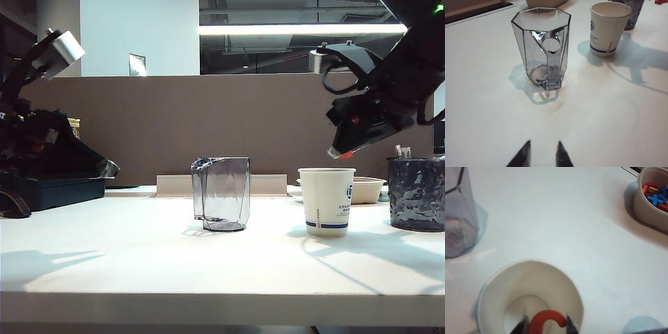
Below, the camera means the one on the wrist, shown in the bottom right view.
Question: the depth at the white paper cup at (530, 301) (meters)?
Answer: Estimated at 0.202 m.

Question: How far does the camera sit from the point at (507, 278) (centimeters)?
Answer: Close to 14.3 cm.

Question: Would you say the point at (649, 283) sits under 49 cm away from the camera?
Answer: yes

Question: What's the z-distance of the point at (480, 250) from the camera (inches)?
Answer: About 8.8 in.

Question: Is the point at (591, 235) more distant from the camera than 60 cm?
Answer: no

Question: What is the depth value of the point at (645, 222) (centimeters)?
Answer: I'd say 30.0 cm.

